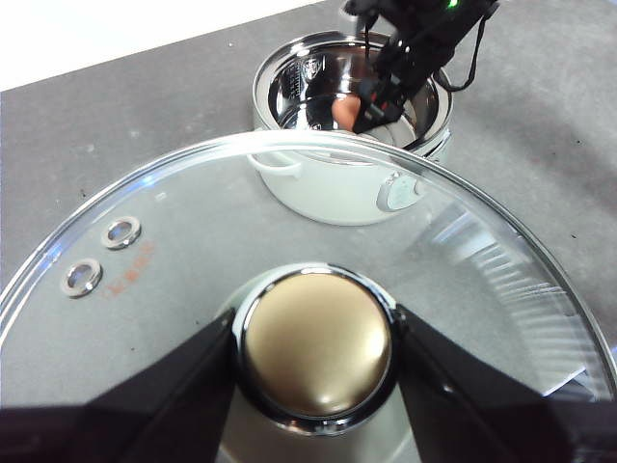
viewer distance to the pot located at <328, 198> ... 51.1 cm
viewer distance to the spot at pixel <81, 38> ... 71.2 cm
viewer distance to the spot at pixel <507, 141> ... 66.0 cm
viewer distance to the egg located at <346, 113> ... 57.7 cm
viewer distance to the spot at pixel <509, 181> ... 61.7 cm
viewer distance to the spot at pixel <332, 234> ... 53.4 cm
